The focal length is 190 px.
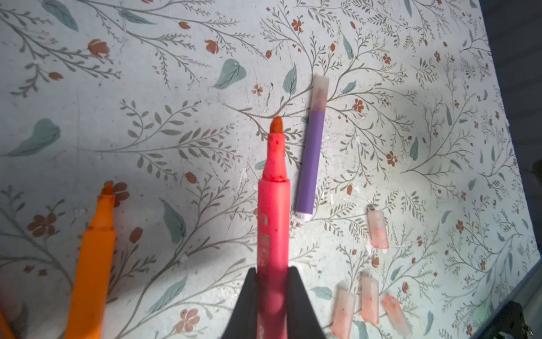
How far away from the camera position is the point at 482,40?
1.236 feet

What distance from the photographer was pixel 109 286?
0.12 m

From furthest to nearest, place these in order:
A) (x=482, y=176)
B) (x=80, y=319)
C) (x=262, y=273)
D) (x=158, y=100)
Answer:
1. (x=482, y=176)
2. (x=158, y=100)
3. (x=80, y=319)
4. (x=262, y=273)

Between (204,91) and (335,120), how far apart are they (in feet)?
0.44

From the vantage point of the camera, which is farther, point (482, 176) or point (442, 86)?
point (482, 176)

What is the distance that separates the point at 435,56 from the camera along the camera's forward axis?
0.990 ft

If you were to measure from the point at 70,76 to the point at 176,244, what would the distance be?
0.12 meters

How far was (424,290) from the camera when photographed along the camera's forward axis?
23.5 centimetres

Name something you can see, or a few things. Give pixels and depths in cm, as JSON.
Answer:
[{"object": "purple pen", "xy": [310, 152], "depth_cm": 17.6}, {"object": "uncapped orange pen", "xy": [94, 258], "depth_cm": 10.9}, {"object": "pink-red pen", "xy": [274, 211], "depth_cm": 8.1}, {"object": "pen cap", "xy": [320, 91], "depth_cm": 18.9}]

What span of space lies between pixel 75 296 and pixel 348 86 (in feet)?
0.90

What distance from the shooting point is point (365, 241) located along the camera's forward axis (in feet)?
0.68

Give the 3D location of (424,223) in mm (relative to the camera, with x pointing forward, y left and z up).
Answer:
(248, -200, -66)

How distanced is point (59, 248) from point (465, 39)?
1.959 feet

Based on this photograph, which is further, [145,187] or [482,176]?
[482,176]

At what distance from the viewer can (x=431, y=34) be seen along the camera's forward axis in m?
0.30

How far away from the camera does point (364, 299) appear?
0.19 meters

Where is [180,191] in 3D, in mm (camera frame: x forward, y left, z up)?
(140, 67, -15)

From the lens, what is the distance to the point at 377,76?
242 millimetres
